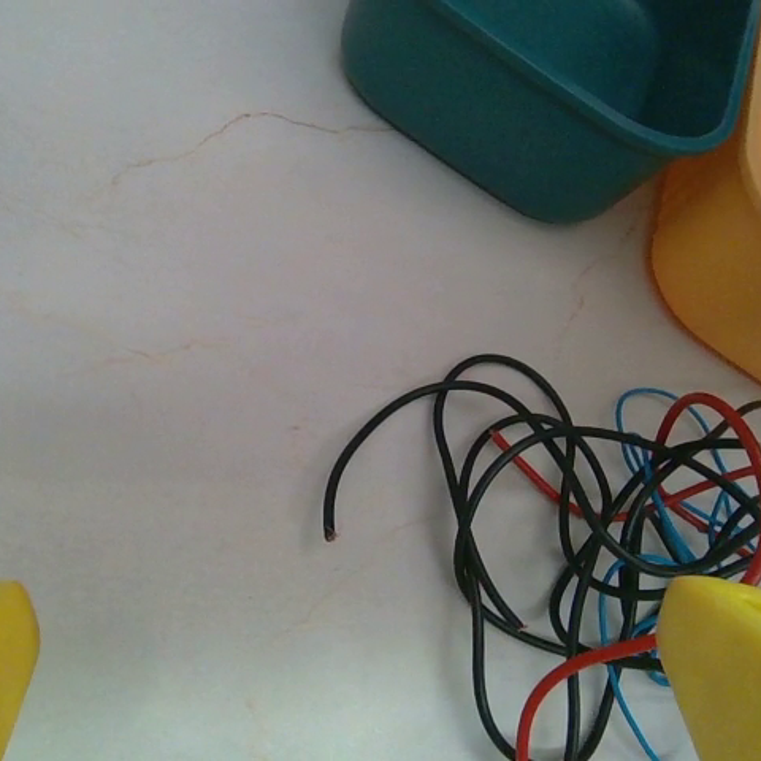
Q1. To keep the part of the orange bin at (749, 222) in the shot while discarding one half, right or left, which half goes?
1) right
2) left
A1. 2)

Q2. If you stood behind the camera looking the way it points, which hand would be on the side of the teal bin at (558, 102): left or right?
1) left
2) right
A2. 2)

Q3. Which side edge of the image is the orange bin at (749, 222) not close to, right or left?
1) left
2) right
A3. 1)

